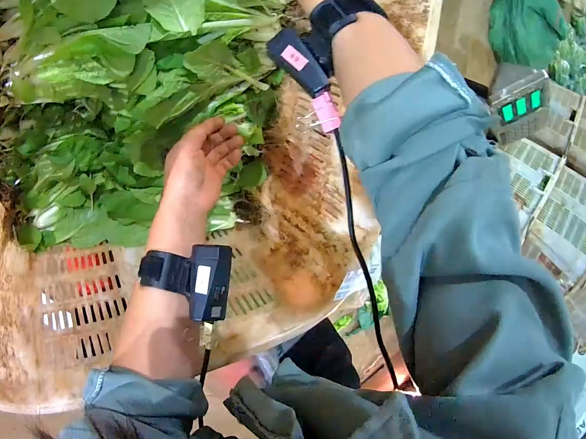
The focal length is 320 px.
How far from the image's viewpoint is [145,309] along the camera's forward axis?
0.847 feet

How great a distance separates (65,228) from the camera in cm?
38.3

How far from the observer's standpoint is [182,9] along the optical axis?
255 millimetres

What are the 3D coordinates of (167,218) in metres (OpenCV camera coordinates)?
(-0.122, -0.001, 0.292)

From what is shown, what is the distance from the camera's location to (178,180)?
29.8cm

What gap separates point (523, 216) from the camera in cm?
105.2

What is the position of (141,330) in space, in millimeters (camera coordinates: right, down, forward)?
(-133, 102, 248)

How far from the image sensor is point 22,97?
248 mm

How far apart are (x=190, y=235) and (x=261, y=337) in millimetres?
163

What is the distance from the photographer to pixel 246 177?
0.506 m

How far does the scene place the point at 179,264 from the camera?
0.278 m

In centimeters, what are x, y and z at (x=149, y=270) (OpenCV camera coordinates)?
(-13.4, 4.9, 27.3)

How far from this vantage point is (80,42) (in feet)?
0.745
